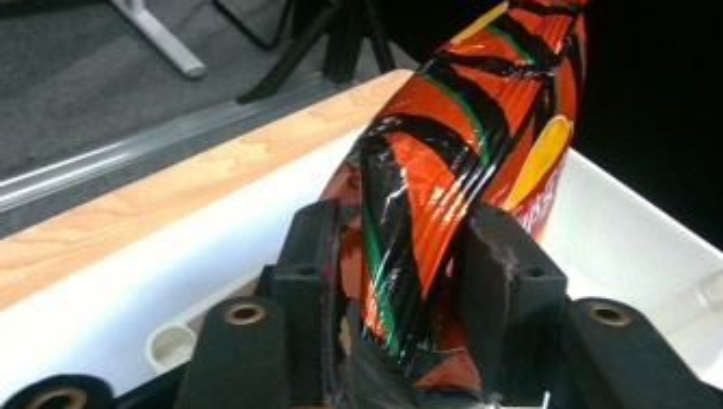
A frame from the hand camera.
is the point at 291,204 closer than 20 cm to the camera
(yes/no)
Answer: No
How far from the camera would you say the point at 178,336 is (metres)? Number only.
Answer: 0.179
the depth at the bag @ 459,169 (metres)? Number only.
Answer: 0.099
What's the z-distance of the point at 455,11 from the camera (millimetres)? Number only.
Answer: 1315
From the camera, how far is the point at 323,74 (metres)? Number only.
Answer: 1.541
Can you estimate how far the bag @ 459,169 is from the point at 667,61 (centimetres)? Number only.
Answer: 113.8
